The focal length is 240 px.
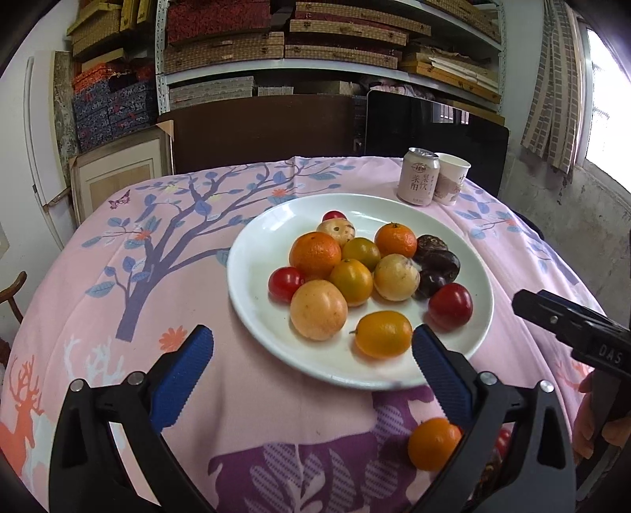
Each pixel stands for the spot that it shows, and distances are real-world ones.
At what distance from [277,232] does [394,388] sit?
0.199m

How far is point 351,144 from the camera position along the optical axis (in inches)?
40.72

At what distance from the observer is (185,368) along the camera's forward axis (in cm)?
8.2

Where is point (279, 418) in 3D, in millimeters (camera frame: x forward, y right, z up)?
(137, -22, -107)

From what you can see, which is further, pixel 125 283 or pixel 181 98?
pixel 181 98

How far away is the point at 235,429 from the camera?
0.419 feet

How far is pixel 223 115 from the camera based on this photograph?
861 millimetres

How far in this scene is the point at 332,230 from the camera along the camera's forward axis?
24.4 cm

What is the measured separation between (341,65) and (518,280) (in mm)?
1089

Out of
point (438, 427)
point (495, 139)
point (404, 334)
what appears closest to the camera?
point (438, 427)

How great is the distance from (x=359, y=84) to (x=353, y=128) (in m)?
0.303

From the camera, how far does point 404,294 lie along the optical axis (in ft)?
0.633

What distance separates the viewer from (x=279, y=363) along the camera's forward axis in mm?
170

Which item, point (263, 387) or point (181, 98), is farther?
point (181, 98)

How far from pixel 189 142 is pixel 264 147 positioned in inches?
13.44

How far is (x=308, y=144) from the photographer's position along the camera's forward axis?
100.2 centimetres

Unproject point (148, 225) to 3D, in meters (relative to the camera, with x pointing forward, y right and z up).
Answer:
(0.310, -0.251, 0.053)

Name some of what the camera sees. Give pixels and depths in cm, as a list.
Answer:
- small orange fruit (434, 444): 9.6 cm
- yellow-orange oval fruit (383, 334): 15.2 cm
- pale yellow passion fruit (318, 310): 16.5 cm
- white plate (252, 252): 23.1 cm
